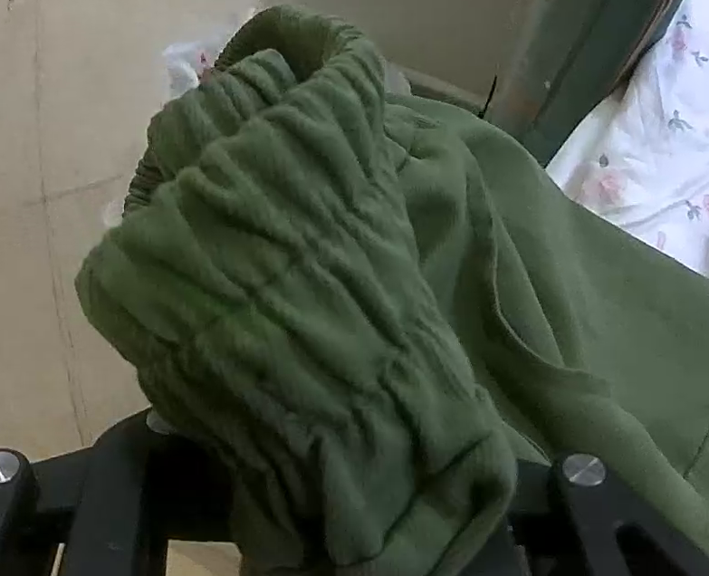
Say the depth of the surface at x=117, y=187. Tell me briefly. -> The camera is 30.5 inches from the surface at x=117, y=187.
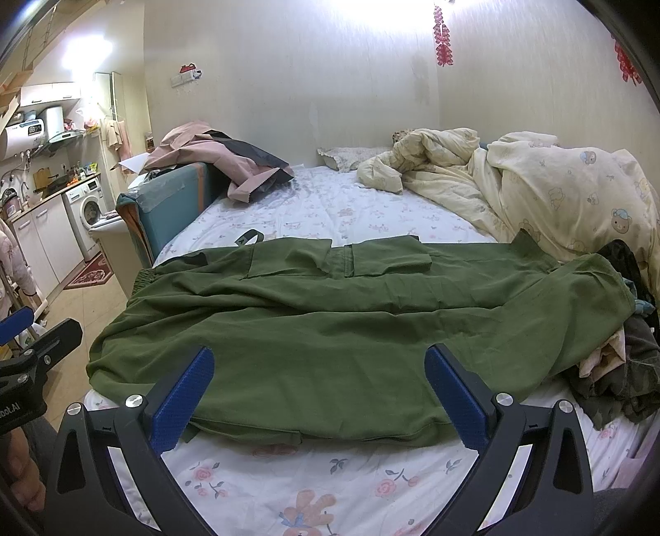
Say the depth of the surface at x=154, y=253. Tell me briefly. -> The camera is 22.1 inches from the surface at x=154, y=253.
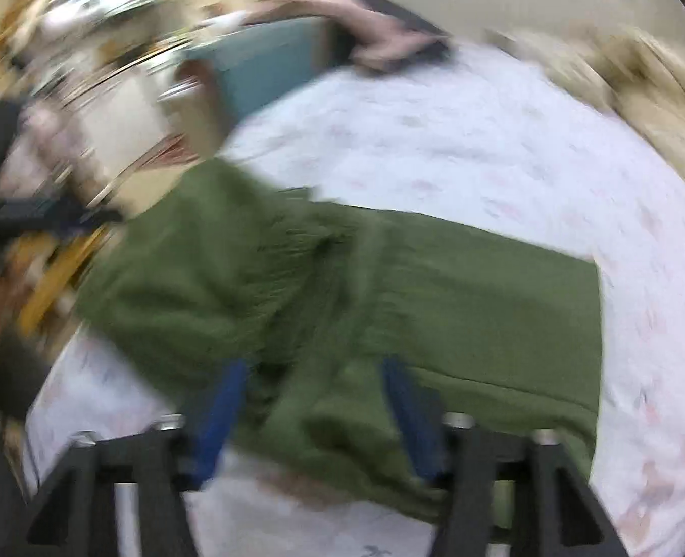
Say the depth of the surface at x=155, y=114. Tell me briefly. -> The camera is 79.1 inches from the surface at x=155, y=114.
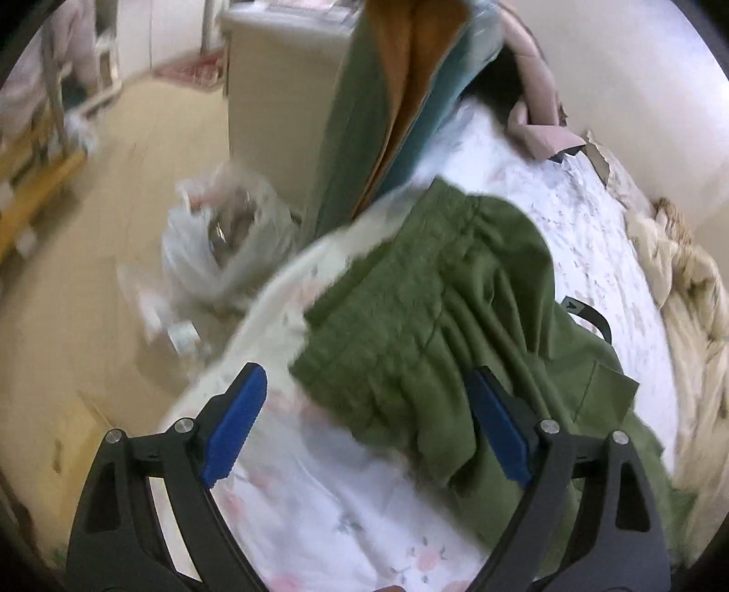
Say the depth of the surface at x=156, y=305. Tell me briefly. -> The camera is 18.5 inches from the surface at x=156, y=305.
